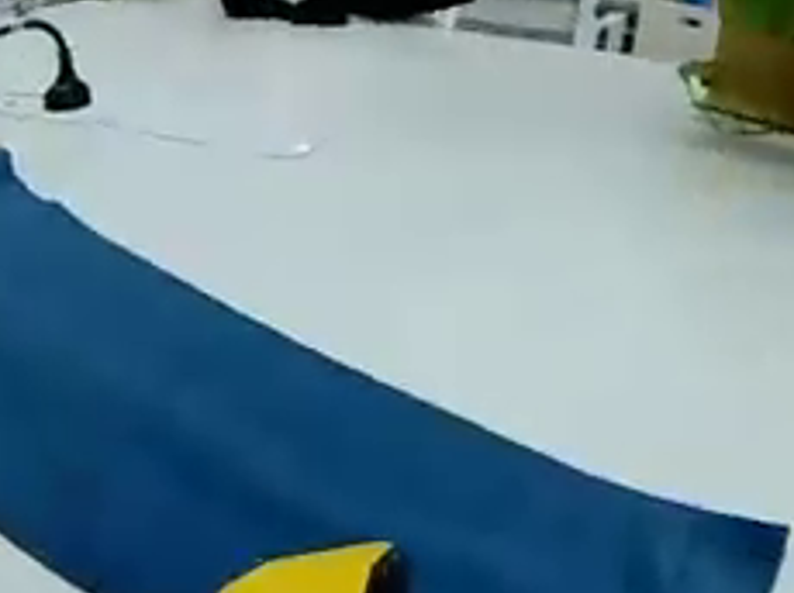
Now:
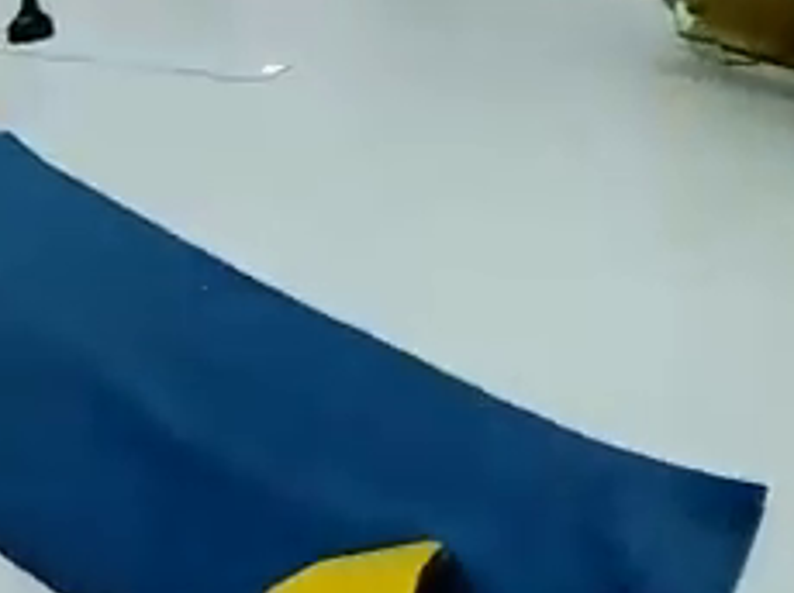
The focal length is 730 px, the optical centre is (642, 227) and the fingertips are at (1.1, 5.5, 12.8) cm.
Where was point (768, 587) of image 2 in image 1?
out of view
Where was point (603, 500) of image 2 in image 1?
[639, 539]
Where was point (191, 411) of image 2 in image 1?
[260, 462]
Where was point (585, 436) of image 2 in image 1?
[622, 483]
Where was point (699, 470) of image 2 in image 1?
[728, 514]
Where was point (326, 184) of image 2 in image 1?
[367, 256]
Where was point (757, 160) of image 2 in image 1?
[769, 224]
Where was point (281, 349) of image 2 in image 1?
[340, 410]
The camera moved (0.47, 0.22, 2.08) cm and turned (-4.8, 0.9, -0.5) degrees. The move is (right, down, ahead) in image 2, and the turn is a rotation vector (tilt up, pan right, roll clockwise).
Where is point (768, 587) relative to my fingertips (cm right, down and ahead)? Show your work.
Match in image 1: out of view, so can't triangulate
Estimated depth ~ 13.3 cm
Right of the camera ~ 2.5 cm
Down from the camera ~ 7.3 cm
From the fingertips = (right, down, depth) - fingertips = (2.5, 7.3, 13.3) - (1.1, 5.5, 12.8) = (1.4, 1.8, 0.5) cm
Between the fingers? maybe
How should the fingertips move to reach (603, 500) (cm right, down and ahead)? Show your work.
Match in image 1: (639, 539)
Lens distortion: too large to triangulate
Estimated depth ~ 14.4 cm
Right of the camera ~ -0.8 cm
Down from the camera ~ 5.7 cm
From the fingertips = (right, down, depth) - fingertips = (-0.8, 5.7, 14.4) - (1.1, 5.5, 12.8) = (-1.9, 0.2, 1.6) cm
Between the fingers? no
